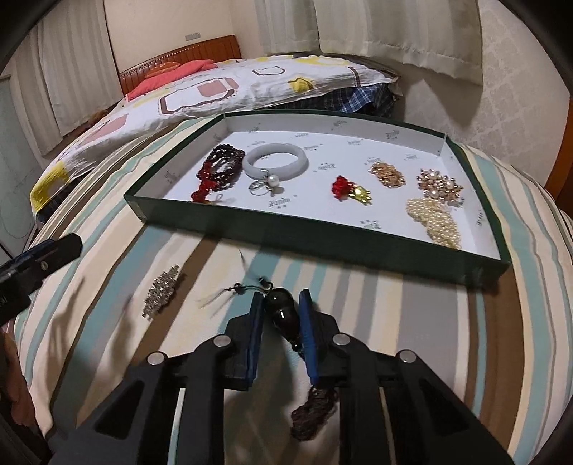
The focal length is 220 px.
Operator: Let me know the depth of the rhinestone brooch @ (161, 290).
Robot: 13.6 centimeters
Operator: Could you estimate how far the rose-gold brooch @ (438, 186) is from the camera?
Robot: 16.5 centimeters
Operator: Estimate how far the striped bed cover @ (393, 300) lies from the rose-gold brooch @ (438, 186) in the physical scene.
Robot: 13.0 centimeters
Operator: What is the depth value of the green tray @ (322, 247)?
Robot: 13.6 centimeters
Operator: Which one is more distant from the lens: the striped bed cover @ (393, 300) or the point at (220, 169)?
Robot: The point at (220, 169)
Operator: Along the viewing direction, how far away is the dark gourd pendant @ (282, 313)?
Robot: 10.9 centimeters
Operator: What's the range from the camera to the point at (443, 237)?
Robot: 13.1 centimeters
